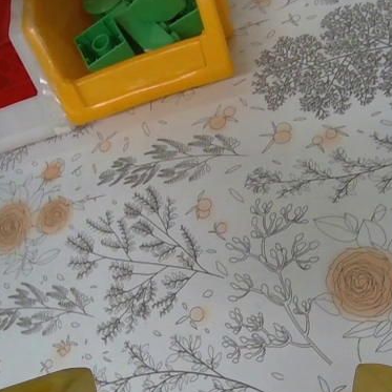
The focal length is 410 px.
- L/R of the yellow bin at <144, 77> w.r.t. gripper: left
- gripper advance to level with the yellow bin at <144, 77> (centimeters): 21
